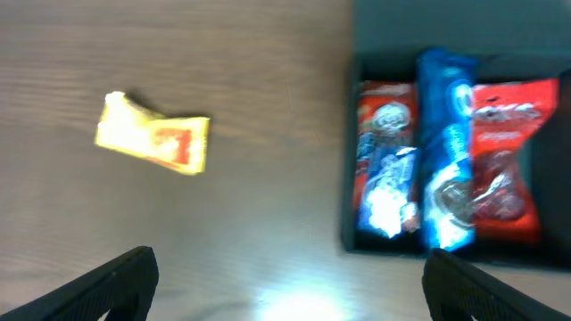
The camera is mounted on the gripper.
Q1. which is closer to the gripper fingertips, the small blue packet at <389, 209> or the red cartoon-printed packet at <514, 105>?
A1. The small blue packet.

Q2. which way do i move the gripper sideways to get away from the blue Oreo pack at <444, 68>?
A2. Left.

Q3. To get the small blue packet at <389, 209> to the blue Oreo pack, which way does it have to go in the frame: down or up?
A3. Up.

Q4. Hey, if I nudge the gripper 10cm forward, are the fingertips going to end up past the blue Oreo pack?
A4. Nope.

